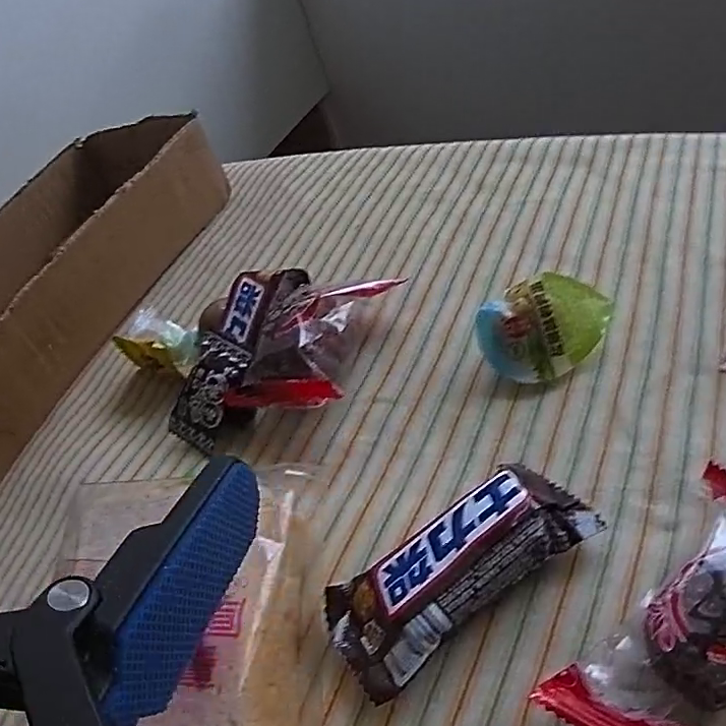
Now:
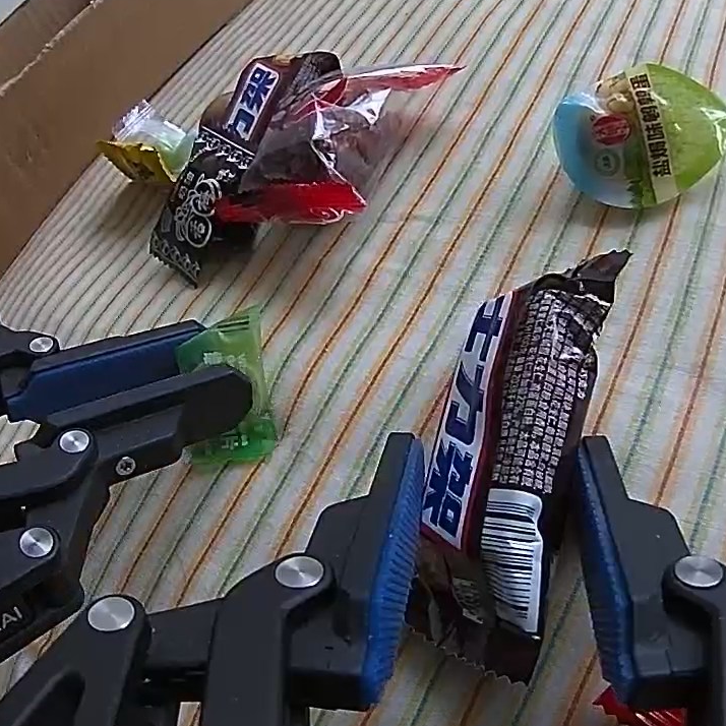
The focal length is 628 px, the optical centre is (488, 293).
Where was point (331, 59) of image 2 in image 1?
[303, 274]
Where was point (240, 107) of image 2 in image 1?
[234, 314]
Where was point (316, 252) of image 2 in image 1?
[305, 430]
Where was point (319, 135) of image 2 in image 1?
[303, 344]
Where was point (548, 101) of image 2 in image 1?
[473, 301]
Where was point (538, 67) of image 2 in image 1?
[464, 272]
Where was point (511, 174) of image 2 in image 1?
[448, 363]
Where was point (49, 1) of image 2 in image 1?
[40, 193]
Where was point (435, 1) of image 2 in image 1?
[380, 214]
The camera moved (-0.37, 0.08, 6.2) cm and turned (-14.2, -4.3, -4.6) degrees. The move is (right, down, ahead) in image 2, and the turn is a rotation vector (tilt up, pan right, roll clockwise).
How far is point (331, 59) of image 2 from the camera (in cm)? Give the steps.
Match in image 1: (303, 274)
Lens distortion: too large to triangulate
Depth by eye: about 21.0 cm
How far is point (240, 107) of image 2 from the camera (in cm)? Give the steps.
Match in image 1: (234, 314)
Lens distortion: too large to triangulate
Depth by eye: about 20.1 cm
